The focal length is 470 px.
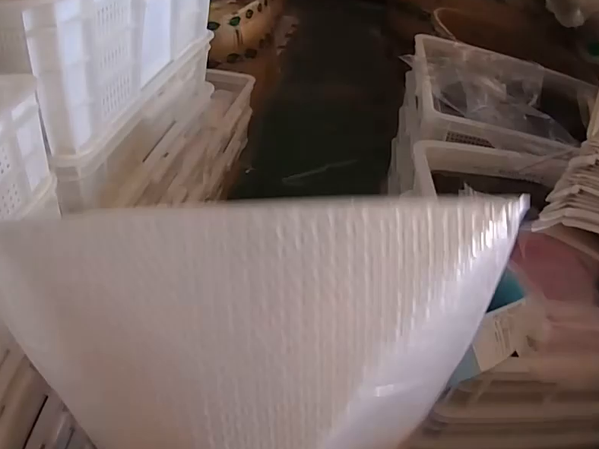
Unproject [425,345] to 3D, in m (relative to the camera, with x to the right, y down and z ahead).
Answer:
(0.065, 0.060, 0.227)

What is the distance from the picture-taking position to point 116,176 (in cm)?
51.6

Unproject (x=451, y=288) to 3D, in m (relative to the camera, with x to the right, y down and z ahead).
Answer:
(0.074, 0.030, 0.217)

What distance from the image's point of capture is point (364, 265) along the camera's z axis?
0.210m

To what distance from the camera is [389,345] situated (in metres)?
0.216

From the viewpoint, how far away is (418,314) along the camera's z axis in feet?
0.710

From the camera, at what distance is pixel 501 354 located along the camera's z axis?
1.308 ft

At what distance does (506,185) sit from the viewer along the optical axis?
2.276 ft

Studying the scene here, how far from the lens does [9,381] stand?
1.123 ft

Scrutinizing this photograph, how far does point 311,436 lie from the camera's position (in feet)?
0.719

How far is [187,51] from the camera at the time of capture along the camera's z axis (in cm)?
64.9
